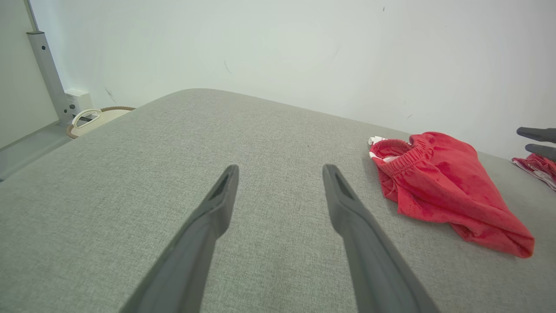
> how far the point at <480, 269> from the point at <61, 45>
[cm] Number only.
112.7
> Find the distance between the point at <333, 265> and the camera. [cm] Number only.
17.4
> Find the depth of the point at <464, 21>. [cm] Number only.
45.9
